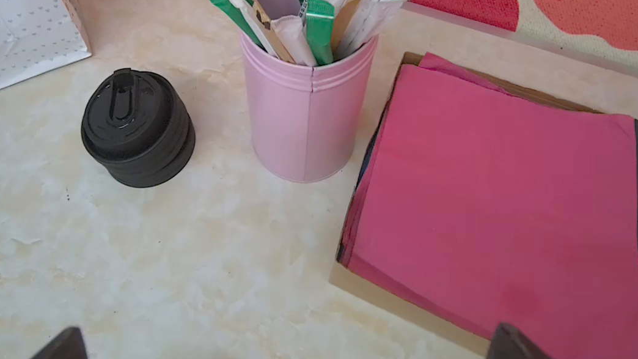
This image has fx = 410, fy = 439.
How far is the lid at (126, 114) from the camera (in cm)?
34.9
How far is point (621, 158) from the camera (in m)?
0.338
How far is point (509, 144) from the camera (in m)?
0.353
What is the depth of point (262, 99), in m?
0.312
